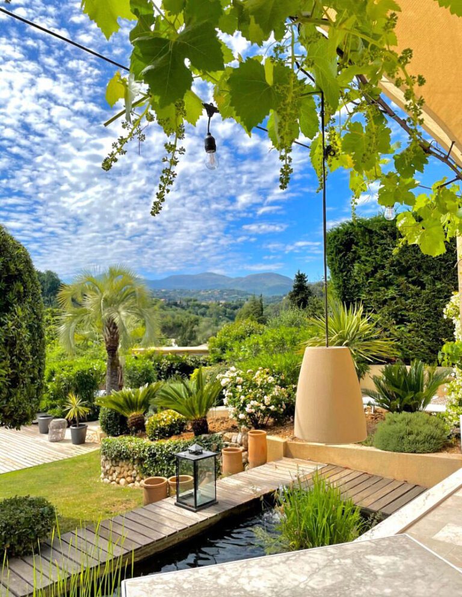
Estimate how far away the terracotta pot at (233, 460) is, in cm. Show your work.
Edge pixels: (232, 447), (232, 474)
True size: about 36.7 cm
Size in pixels = 474 - 447 = 27 px
Focal length: about 460 px
Depth = focal length * true size / size in pixels = 460 * 36.7 / 27 = 625.3 cm
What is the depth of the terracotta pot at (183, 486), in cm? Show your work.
Edge pixels: (168, 485), (192, 485)
True size: about 26.2 cm
Size in pixels = 192 - 168 = 24 px
Depth = focal length * true size / size in pixels = 460 * 26.2 / 24 = 502.2 cm
